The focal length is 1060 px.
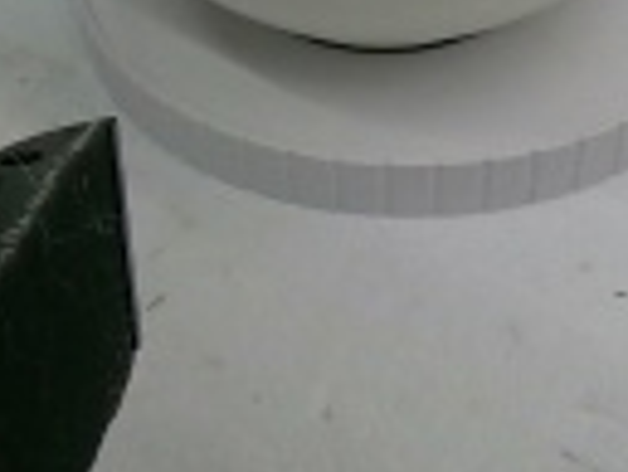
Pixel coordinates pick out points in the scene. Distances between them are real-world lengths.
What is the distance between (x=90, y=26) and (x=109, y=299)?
0.155 meters

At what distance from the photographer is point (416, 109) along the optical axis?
0.223 meters

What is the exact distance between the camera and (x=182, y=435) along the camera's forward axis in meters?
0.191

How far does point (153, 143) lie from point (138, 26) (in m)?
0.028

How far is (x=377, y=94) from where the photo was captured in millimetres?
227

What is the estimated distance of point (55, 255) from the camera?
0.093 metres

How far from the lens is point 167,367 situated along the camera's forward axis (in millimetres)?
201

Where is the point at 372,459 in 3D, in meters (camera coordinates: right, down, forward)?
(0.010, 0.039, 0.185)

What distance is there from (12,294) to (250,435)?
4.38 inches

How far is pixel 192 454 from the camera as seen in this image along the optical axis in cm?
18.8

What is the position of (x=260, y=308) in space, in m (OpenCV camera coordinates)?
(-0.010, 0.014, 0.208)

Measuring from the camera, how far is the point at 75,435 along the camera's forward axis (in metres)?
0.095

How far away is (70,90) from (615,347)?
0.139 metres

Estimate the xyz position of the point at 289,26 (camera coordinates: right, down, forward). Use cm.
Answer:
(-0.5, -4.3, 21.6)

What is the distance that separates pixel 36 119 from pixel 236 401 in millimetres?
92

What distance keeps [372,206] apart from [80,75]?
8.3cm

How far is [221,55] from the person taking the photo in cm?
23.8

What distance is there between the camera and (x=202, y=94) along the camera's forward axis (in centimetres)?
23.0
